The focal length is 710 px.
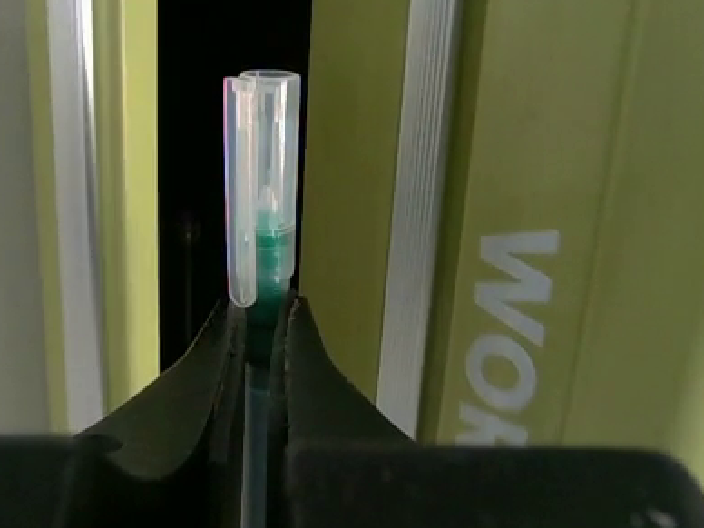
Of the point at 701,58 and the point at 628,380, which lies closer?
the point at 701,58

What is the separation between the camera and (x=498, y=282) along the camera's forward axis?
16.0 cm

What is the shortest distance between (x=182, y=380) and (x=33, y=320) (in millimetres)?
171

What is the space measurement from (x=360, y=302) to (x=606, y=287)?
0.067m

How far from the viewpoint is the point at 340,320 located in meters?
0.199

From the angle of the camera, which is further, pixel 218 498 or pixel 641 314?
pixel 641 314

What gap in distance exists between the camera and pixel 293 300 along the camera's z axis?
0.138 meters

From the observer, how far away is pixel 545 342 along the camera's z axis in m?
0.157

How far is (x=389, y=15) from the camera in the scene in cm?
16.3

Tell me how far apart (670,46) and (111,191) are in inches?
4.75

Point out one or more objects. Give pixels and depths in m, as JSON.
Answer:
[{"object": "green pen", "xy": [262, 176], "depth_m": 0.128}]

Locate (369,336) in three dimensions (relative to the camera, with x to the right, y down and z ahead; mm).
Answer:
(4, 19, 191)

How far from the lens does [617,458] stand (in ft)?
0.116

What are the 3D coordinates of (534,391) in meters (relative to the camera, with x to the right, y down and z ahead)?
(0.040, 0.028, 0.161)

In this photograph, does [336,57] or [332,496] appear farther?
[336,57]

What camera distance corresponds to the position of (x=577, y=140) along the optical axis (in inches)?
5.57

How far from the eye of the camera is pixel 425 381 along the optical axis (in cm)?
18.2

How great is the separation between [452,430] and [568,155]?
7.4 centimetres
